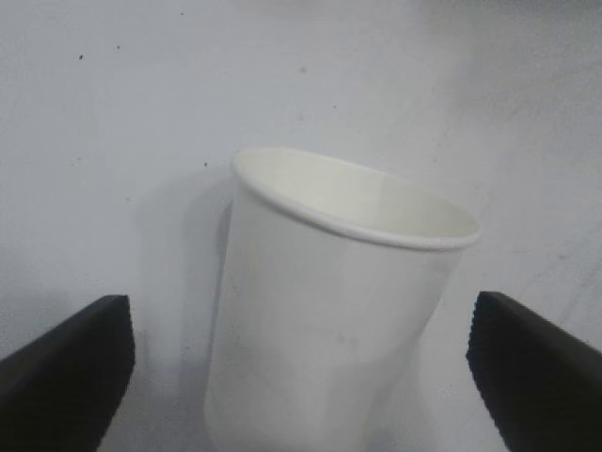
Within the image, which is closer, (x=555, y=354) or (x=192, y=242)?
(x=555, y=354)

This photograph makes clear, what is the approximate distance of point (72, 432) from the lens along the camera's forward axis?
0.095 m

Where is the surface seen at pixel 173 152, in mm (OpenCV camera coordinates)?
(-47, -22, 172)

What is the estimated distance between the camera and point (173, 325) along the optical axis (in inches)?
7.00

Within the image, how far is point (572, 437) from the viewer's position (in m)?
0.083

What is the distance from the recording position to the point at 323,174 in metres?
0.163

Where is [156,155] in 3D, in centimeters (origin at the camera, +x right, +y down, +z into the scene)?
(-5.3, -2.1, 17.3)

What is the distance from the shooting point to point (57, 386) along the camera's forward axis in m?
0.089

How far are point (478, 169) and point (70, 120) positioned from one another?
14.3 centimetres

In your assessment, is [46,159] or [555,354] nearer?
[555,354]

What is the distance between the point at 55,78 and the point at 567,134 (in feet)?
0.573

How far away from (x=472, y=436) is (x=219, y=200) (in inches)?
4.67

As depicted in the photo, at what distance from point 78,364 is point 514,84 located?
14.3 cm

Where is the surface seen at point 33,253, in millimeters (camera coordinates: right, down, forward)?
(-102, 15, 183)

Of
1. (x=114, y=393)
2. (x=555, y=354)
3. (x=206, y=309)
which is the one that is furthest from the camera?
(x=206, y=309)

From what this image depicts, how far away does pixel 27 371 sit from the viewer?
0.273 ft

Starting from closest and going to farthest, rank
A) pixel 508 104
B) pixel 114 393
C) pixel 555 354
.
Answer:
pixel 555 354, pixel 114 393, pixel 508 104

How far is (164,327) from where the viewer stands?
17.8cm

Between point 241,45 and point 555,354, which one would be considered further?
point 241,45

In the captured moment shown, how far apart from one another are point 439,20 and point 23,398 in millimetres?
148

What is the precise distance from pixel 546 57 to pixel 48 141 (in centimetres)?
17.2

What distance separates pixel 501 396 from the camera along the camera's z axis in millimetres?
109

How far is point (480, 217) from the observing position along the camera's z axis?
0.523 ft
